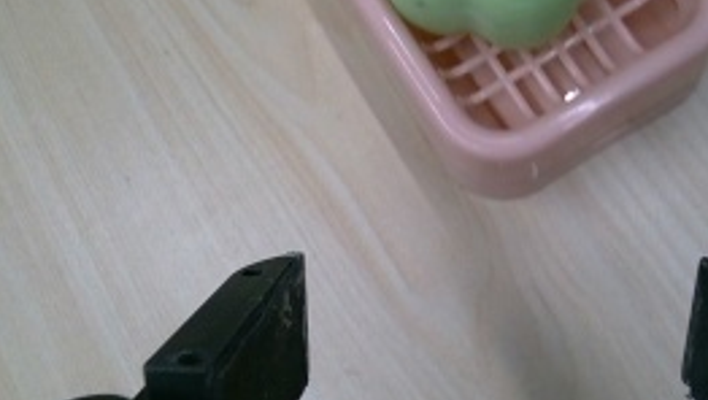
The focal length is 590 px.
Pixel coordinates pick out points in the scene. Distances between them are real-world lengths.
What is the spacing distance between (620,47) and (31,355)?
201 millimetres

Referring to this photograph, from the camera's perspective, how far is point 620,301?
0.15 meters

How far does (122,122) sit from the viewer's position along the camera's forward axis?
0.690ft

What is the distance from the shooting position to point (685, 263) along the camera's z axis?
0.15m

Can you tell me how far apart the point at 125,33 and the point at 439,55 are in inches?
4.53

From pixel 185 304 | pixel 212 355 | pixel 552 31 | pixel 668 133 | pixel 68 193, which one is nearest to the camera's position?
pixel 212 355

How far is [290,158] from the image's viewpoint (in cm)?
19.1

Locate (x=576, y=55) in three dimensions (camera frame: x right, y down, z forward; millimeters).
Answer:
(62, -40, 158)

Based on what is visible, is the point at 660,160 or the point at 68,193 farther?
the point at 68,193

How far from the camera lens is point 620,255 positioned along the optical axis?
157mm

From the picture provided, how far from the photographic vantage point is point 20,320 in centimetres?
20.2

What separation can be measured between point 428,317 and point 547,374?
3.7 centimetres

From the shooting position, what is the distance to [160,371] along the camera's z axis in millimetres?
67

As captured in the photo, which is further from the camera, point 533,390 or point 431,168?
point 431,168

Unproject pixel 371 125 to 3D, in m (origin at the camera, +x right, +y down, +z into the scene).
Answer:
(0.006, -0.023, 0.187)

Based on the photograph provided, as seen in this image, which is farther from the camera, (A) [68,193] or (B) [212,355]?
(A) [68,193]

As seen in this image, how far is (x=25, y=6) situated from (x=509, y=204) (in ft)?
0.61

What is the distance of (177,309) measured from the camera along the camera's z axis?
18.9 cm

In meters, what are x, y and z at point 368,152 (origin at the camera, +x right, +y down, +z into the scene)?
(0.005, -0.014, 0.185)

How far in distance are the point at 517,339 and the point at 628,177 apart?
2.25 inches

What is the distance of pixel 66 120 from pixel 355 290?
0.386 ft

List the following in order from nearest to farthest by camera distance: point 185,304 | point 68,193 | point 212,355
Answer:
1. point 212,355
2. point 185,304
3. point 68,193

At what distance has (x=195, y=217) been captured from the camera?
0.638 feet
